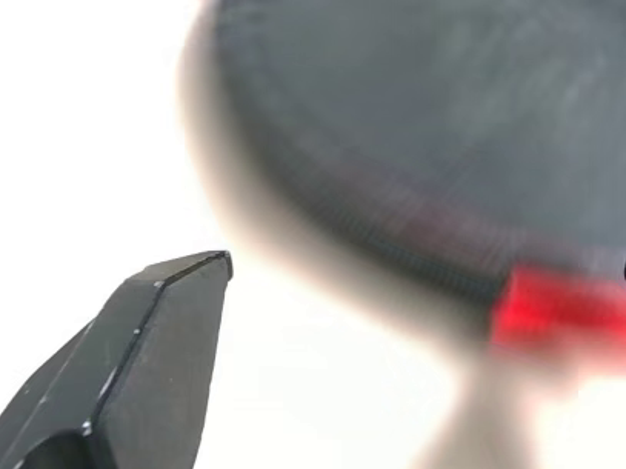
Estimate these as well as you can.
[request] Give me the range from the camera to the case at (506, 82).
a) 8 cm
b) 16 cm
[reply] b
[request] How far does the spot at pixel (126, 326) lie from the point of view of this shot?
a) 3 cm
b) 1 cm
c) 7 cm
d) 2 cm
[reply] c
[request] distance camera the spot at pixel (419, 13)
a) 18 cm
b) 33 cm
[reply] a
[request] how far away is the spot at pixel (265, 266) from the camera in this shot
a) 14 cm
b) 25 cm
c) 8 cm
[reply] a
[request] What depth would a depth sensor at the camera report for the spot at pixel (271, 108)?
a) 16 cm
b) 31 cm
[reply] a
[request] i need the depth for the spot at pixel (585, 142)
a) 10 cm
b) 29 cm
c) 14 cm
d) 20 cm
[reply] c
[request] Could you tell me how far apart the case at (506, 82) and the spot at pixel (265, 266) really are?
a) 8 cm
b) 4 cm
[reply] a
